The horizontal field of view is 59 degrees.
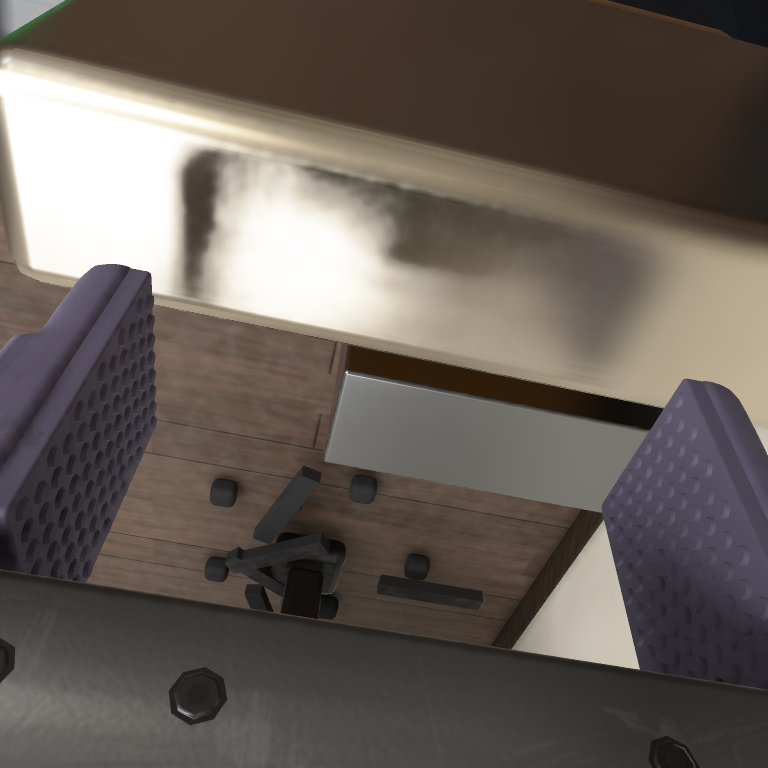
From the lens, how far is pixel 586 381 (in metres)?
0.152

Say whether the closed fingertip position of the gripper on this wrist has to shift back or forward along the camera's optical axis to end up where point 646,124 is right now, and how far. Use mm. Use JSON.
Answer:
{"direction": "forward", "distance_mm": 26}

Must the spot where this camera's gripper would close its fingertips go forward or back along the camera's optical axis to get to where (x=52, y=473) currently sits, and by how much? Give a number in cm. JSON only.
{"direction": "back", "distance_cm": 4.4}

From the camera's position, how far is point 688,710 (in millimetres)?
66

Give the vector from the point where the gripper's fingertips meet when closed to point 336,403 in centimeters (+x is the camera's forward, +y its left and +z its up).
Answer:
(16.9, 2.5, -0.5)

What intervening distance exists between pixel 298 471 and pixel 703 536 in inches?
62.16

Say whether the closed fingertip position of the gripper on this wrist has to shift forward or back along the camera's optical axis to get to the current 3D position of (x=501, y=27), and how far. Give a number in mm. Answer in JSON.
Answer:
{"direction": "forward", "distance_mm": 64}

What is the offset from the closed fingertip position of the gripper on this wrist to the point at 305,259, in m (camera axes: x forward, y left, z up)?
(0.004, 0.019, 0.028)

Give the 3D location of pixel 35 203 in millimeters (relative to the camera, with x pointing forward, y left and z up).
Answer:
(130, 66, 34)

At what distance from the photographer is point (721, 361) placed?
146 mm

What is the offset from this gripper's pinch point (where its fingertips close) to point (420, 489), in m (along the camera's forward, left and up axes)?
(1.687, -0.094, -0.278)

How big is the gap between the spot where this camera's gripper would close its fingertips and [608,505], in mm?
49

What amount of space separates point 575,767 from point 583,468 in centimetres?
26.9

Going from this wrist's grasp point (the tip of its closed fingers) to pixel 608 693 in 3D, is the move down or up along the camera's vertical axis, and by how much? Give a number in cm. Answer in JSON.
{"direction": "down", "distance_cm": 2.6}

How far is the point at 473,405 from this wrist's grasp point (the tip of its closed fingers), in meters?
0.167

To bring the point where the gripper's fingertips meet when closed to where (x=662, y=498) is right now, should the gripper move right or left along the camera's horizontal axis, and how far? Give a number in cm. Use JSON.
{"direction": "right", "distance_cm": 4.6}

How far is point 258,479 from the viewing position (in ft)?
5.990

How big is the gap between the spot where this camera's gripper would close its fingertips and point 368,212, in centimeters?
3.6

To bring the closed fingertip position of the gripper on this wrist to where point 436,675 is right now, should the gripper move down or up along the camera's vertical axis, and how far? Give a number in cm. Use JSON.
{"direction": "down", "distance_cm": 2.4}

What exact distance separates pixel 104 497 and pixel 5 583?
0.159 feet
